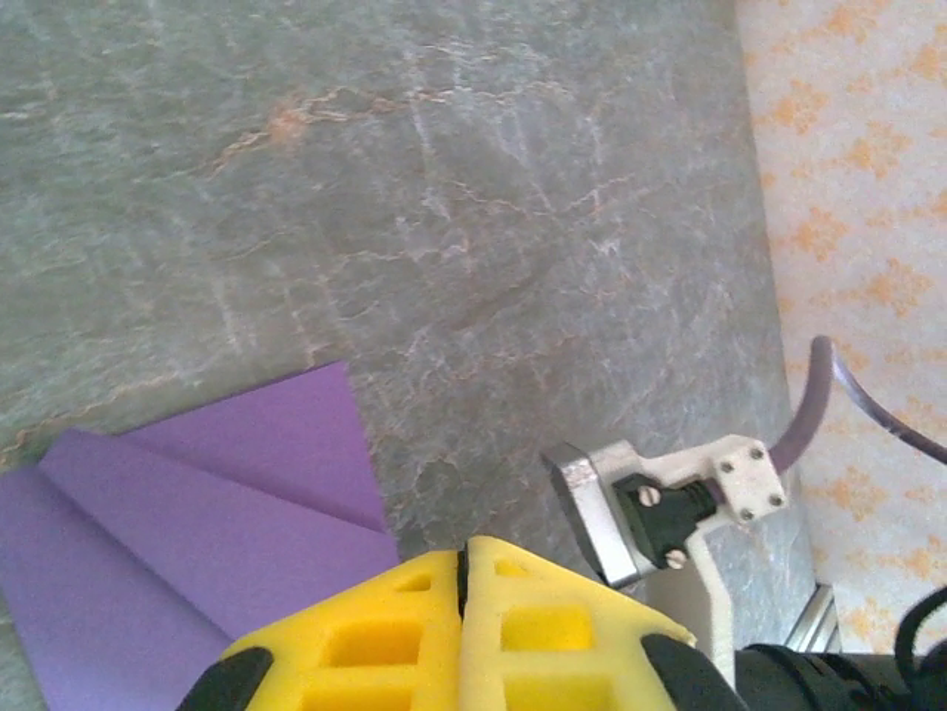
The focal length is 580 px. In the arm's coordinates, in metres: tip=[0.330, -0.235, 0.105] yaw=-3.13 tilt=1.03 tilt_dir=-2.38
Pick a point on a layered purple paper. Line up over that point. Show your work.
Layered purple paper: at (252, 556)
Spot straight below the gripper: (208, 531)
Gap right in the image ≈ 0.013 m
Gap up in the image ≈ -0.008 m
Image right, in the arm's axes = (cos(yaw), sin(yaw)) = (cos(-3.13), sin(-3.13)) = (-1.000, -0.012)
Image up, in the arm's axes = (-sin(yaw), cos(yaw)) = (0.012, -1.000)
Move = gap right × image right + gap up × image up = 0.013 × (-1.000, -0.012) + (-0.008) × (0.012, -1.000) = (-0.013, 0.008) m
Goal = tip + move = (0.330, -0.235) + (-0.013, 0.008) = (0.317, -0.227) m
Distance to move = √((-0.013)² + 0.008²) = 0.015 m
Already lined up (within 0.02 m)? 0.015 < 0.02, so yes
